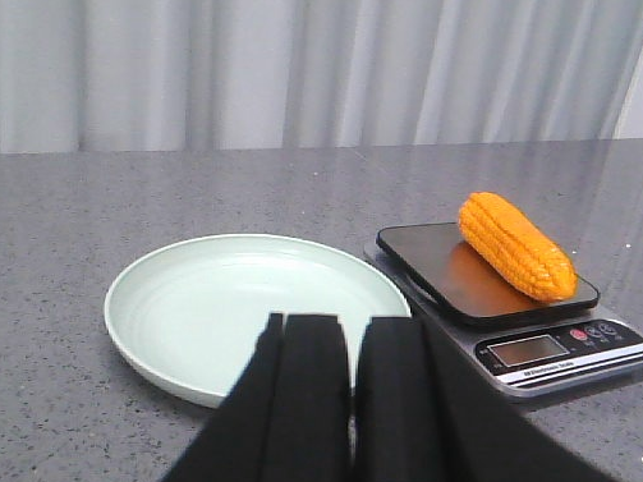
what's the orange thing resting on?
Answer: the black top of a scale
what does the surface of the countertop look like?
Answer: it's grey with fine speckles all over.
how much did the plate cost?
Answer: can't tell from the photo
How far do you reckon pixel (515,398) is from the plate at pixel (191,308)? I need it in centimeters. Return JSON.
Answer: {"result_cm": 22.5}
